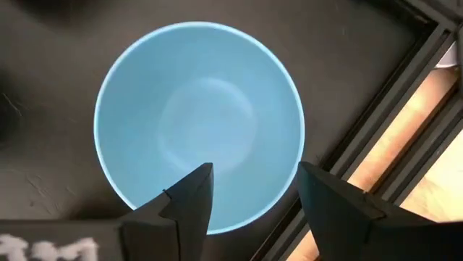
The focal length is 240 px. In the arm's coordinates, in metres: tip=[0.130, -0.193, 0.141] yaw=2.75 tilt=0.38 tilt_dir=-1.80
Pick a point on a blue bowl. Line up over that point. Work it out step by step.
Blue bowl: at (199, 123)
Spot straight below the gripper: (253, 153)
Offset right in the image ≈ -0.054 m
Offset up in the image ≈ 0.029 m
Image right, in the arm's axes = (cos(yaw), sin(yaw)) = (cos(2.75), sin(2.75)) = (-0.924, 0.382)
Image up, in the arm's axes = (-sin(yaw), cos(yaw)) = (-0.382, -0.924)
Move = offset right · image right + offset up · image up = -0.054 · (-0.924, 0.382) + 0.029 · (-0.382, -0.924) = (0.039, -0.047) m
Target = tip + move = (0.130, -0.193) + (0.039, -0.047) = (0.169, -0.240) m
Length of the move = √(0.039² + (-0.047)²) = 0.061 m
Lined up already (within 0.02 m)? 0.061 ≥ 0.02, so no
